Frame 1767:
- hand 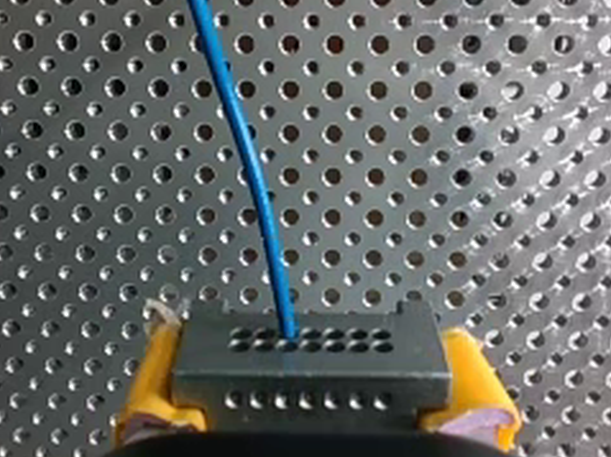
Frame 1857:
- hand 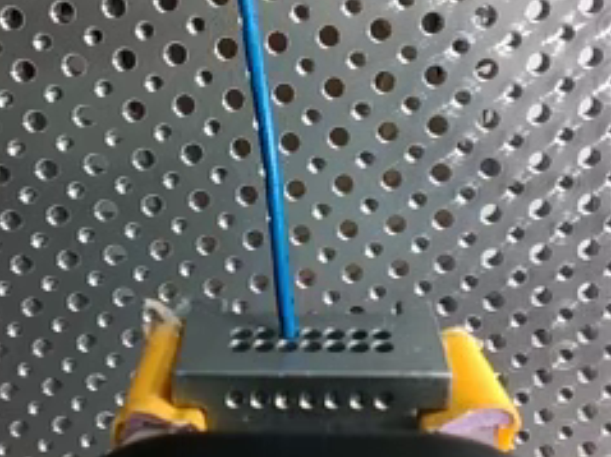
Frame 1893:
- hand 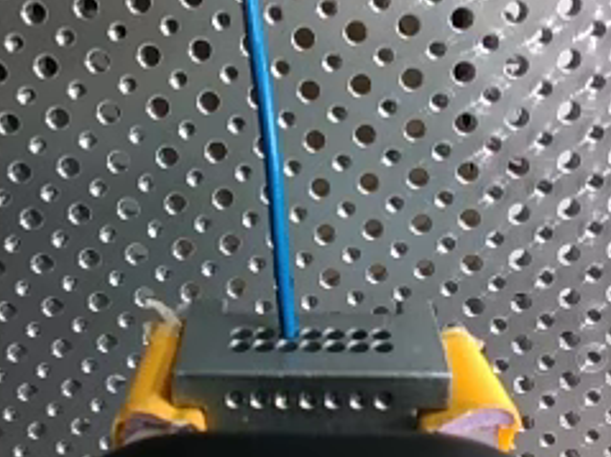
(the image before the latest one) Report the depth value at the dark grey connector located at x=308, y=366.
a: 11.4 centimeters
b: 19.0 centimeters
a
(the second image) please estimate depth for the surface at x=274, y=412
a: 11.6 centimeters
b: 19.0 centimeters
a
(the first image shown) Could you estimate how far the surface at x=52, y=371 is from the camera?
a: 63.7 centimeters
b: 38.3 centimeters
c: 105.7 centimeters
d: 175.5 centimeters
b
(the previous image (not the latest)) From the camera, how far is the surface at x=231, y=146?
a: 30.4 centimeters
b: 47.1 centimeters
a
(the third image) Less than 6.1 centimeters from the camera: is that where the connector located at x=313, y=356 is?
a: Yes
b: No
b
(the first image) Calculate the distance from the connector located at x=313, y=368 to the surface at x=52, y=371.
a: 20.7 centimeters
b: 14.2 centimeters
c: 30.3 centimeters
c
